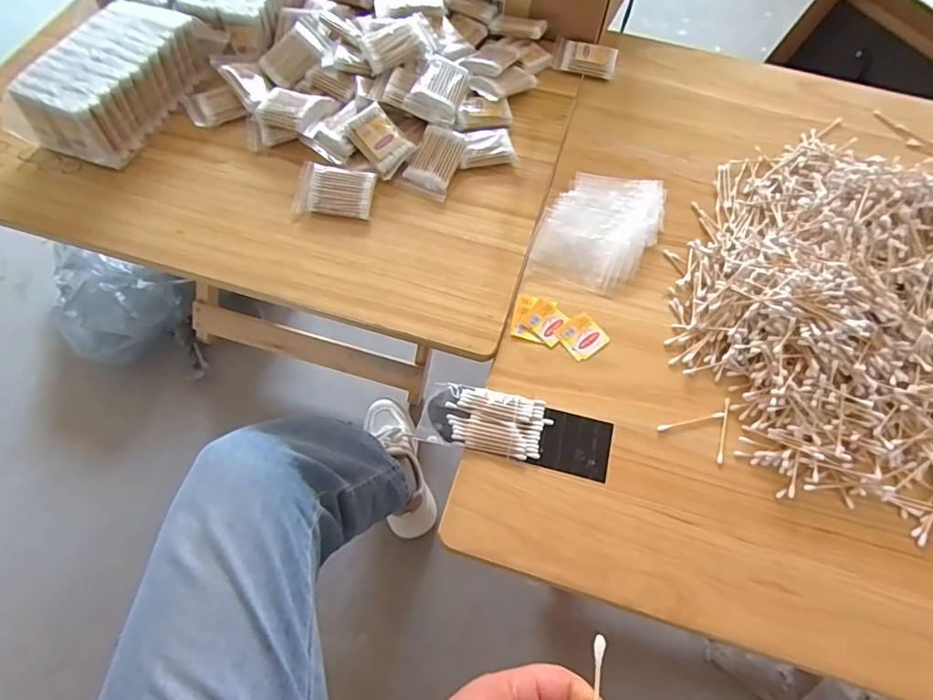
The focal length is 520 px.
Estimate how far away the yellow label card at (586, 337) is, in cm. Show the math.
Edges: (566, 321), (596, 353)
True size: about 4.7 cm
Size in pixels = sqrt((596 - 566)^2 + (353 - 321)^2) = 44 px
Distance from the camera = focal length * true size / size in pixels = 520 * 4.7 / 44 = 55.5 cm
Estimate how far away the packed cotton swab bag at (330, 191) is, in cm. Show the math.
Edges: (298, 186), (372, 200)
True size: about 9.0 cm
Size in pixels = sqrt((372 - 298)^2 + (200 - 186)^2) = 75 px
Distance from the camera = focal length * true size / size in pixels = 520 * 9.0 / 75 = 62.4 cm
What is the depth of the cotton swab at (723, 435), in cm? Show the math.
Edges: (727, 397), (719, 465)
True size: about 6.7 cm
Size in pixels = sqrt((727 - 719)^2 + (465 - 397)^2) = 68 px
Distance from the camera = focal length * true size / size in pixels = 520 * 6.7 / 68 = 51.2 cm
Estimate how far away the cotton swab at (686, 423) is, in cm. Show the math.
Edges: (656, 430), (725, 414)
True size: about 7.0 cm
Size in pixels = sqrt((725 - 656)^2 + (430 - 414)^2) = 71 px
Distance from the camera = focal length * true size / size in pixels = 520 * 7.0 / 71 = 51.3 cm
